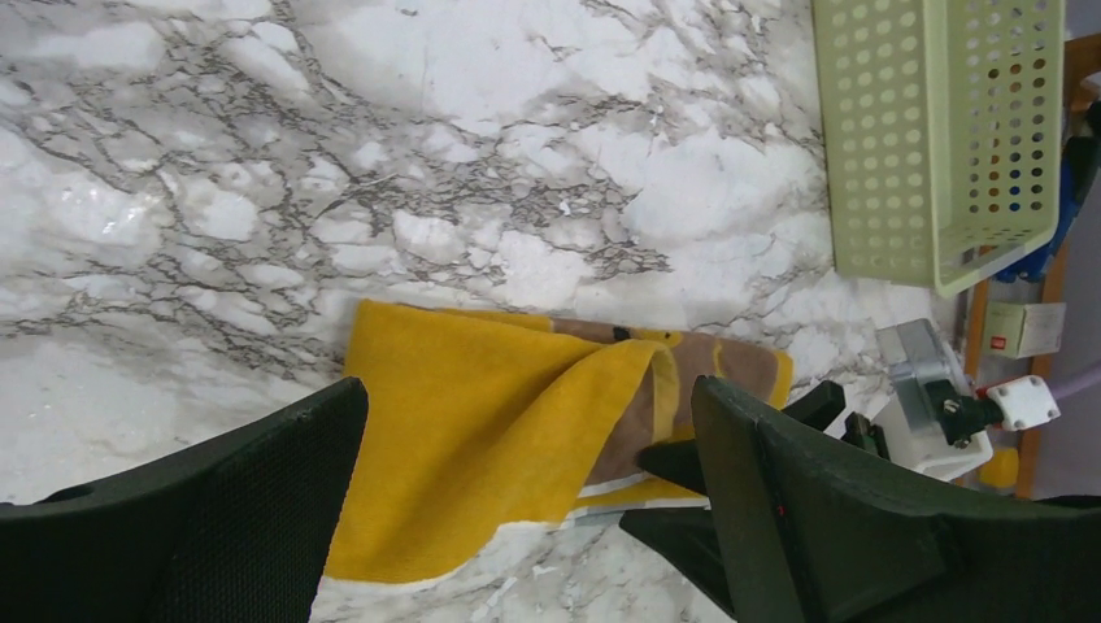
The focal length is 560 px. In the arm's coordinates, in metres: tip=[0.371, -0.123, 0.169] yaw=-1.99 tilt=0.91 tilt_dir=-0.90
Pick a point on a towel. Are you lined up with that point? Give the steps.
Towel: at (521, 401)
Spot straight below the gripper: (388, 332)
Offset right in the picture ≈ 0.068 m
Offset up in the picture ≈ -0.041 m
Picture right, in the arm's axes = (cos(yaw), sin(yaw)) = (cos(-1.99), sin(-1.99)) = (-0.407, -0.913)
Picture up, in the arm's axes = (-sin(yaw), cos(yaw)) = (0.913, -0.407)
Move = offset right × picture right + offset up × picture up = 0.068 × (-0.407, -0.913) + (-0.041) × (0.913, -0.407) = (-0.065, -0.045) m
New position = tip + move = (0.371, -0.123) + (-0.065, -0.045) = (0.306, -0.168) m
Distance to move = √((-0.065)² + (-0.045)²) = 0.079 m
Lined up (within 0.02 m)? 0.079 ≥ 0.02, so no
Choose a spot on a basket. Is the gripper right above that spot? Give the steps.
Basket: at (919, 213)
Spot straight below the gripper: (388, 332)
Offset right in the picture ≈ 0.354 m
Offset up in the picture ≈ 0.069 m
Picture right, in the arm's axes = (cos(yaw), sin(yaw)) = (cos(-1.99), sin(-1.99)) = (-0.407, -0.913)
Picture up, in the arm's axes = (-sin(yaw), cos(yaw)) = (0.913, -0.407)
Move = offset right × picture right + offset up × picture up = 0.354 × (-0.407, -0.913) + 0.069 × (0.913, -0.407) = (-0.081, -0.351) m
New position = tip + move = (0.371, -0.123) + (-0.081, -0.351) = (0.290, -0.474) m
Distance to move = √((-0.081)² + (-0.351)²) = 0.360 m
Lined up (within 0.02 m)? 0.360 ≥ 0.02, so no
